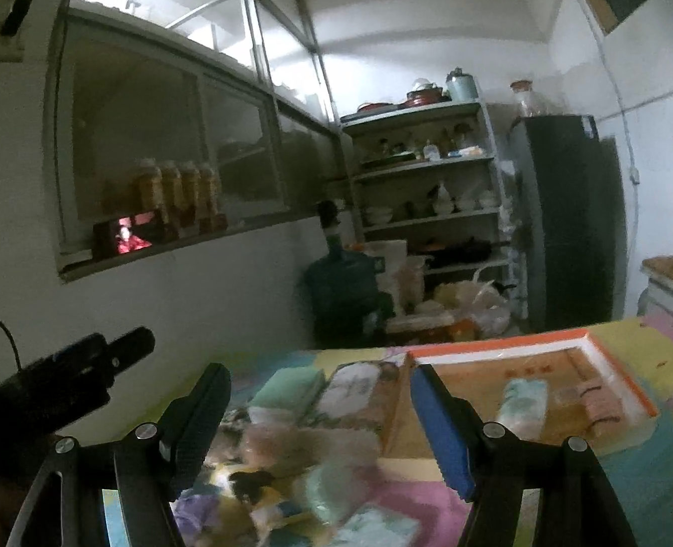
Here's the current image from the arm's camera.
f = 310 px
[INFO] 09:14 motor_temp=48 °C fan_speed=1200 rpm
**Let me check the distance from the spot at pixel 97,225 to the pale green packet at 522,402. (Unit: feet)**
2.3 ft

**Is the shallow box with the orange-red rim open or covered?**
The shallow box is open at the top.

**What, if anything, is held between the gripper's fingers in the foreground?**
The gripper isn't holding anything.

**Tell me the distance from the camera to the spot at pixel 538,253. (Unit: feet)**
5.6 ft

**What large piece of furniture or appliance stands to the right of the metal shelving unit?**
A tall dark cabinet-like unit, which looks like a refrigerator, stands to the right of the shelves.

**Guess how far the spot at 255,487 is from the lens. (Unit: feet)**
0.7 ft

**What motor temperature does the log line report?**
48 °C

